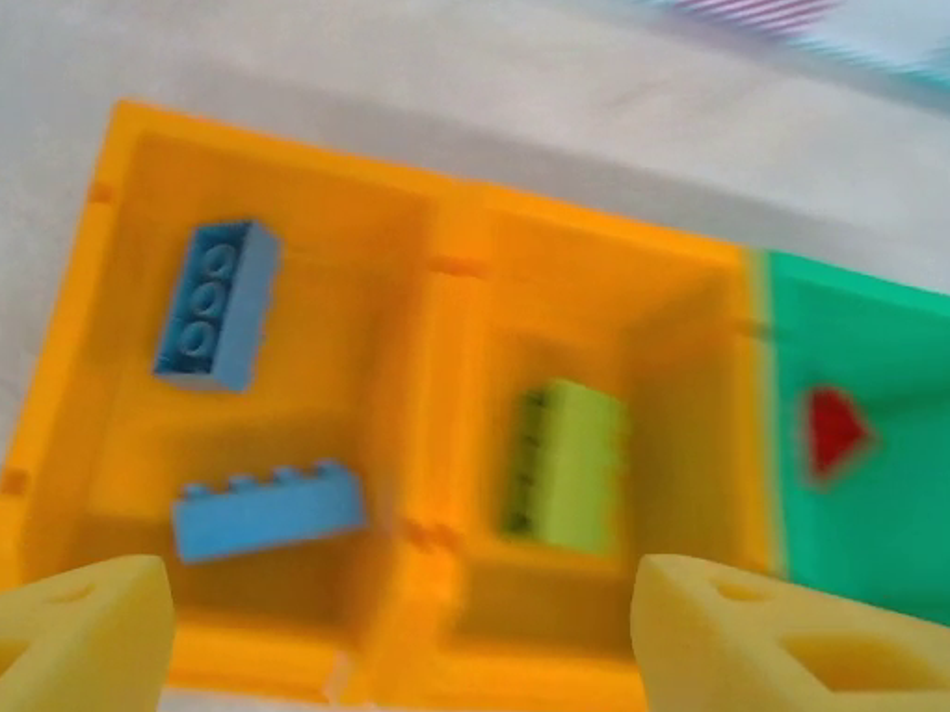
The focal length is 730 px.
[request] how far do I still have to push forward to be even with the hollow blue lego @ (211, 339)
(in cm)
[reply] around 16.4 centimetres
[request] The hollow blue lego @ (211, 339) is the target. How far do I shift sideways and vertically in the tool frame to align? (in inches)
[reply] left 2.6 inches and down 1.9 inches
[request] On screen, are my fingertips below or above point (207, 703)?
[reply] above
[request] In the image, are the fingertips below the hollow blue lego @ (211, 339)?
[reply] yes
